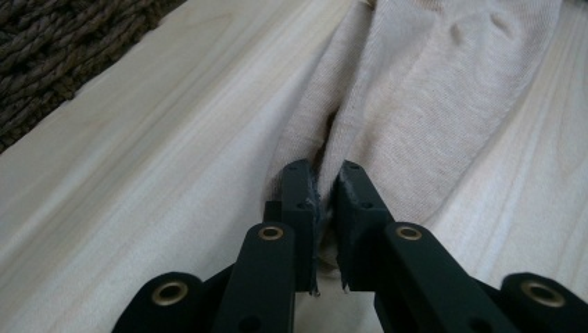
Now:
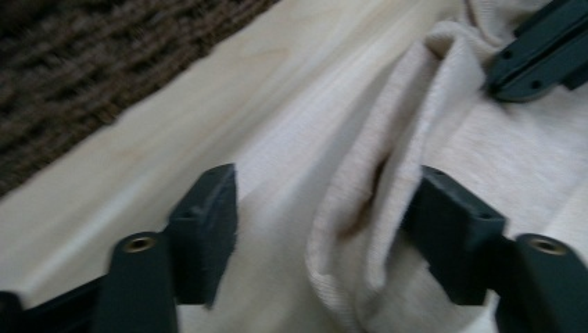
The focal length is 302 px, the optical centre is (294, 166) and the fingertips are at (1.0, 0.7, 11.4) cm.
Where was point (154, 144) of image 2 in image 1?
[114, 112]
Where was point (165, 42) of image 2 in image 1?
[109, 13]
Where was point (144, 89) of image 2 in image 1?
[98, 62]
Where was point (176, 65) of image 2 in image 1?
[126, 37]
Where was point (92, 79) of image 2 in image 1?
[42, 53]
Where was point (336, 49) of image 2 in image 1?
[278, 9]
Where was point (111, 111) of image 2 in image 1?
[67, 84]
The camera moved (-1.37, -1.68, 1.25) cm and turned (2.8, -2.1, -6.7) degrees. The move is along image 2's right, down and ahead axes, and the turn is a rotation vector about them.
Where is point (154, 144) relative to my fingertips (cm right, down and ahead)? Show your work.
Same point in image 1: (114, 112)
Lens distortion: small
Corrected for the turn = (114, 112) rotated by (-2.8, 2.1, 6.7) degrees = (137, 109)
Shift in y = 109 - 144 = -35 px
Pixels from centre = 109 - 166 = -57 px
Depth = (focal length × move down - pixels from centre × move ahead) / shift = (302 × (-1.68) - (-57) × 1.25) / (-35) = (-507.36 - (-71.25)) / (-35) = -436.11 / (-35) = 12.5 cm
Right of the camera = (x - centre x) × depth / focal length = (154 - 294) × 12.5 / 302 = -5.8 cm
Down from the camera = (y - centre y) × depth / focal length = (144 - 166) × 12.5 / 302 = -0.9 cm
Offset = (right, down, depth) - fingertips = (-5.8, -0.9, 12.5) - (1.0, 0.7, 11.4) = (-6.8, -1.6, 1.1) cm
Between the fingers? no
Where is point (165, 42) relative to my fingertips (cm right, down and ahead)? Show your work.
Same point in image 1: (109, 13)
Lens distortion: small
Corrected for the turn = (109, 13) rotated by (-2.8, 2.1, 6.7) degrees = (145, 15)
Shift in y = 15 - 42 = -27 px
Pixels from centre = 15 - 166 = -151 px
Depth = (focal length × move down - pixels from centre × move ahead) / shift = (302 × (-1.68) - (-151) × 1.25) / (-27) = (-507.36 - (-188.75)) / (-27) = -318.61 / (-27) = 11.8 cm
Right of the camera = (x - centre x) × depth / focal length = (165 - 294) × 11.8 / 302 = -5.0 cm
Down from the camera = (y - centre y) × depth / focal length = (42 - 166) × 11.8 / 302 = -4.8 cm
Offset = (right, down, depth) - fingertips = (-5.0, -4.8, 11.8) - (1.0, 0.7, 11.4) = (-6.0, -5.5, 0.4) cm
Between the fingers? no
